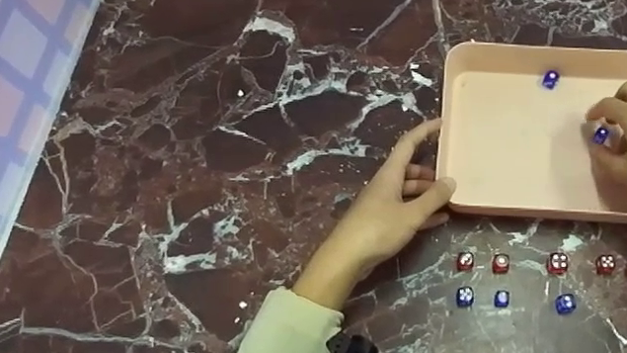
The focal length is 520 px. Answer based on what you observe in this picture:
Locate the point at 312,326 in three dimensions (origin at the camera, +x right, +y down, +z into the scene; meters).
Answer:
(0.000, 0.109, 0.383)

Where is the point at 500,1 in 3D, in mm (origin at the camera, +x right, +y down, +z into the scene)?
(222, -211, 598)

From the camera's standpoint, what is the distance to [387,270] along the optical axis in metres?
0.49

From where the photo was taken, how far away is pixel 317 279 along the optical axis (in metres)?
0.40

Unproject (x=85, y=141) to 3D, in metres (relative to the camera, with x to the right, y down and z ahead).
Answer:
(-0.236, -0.036, 0.635)

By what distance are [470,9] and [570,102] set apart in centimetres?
17.1

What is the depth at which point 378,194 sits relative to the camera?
433 millimetres

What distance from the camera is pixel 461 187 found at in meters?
0.51

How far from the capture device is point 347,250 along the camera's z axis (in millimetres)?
403

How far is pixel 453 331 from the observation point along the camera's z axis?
1.488 feet

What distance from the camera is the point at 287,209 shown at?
546 mm

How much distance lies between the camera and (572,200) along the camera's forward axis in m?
0.47

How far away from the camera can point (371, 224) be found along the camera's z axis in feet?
1.36
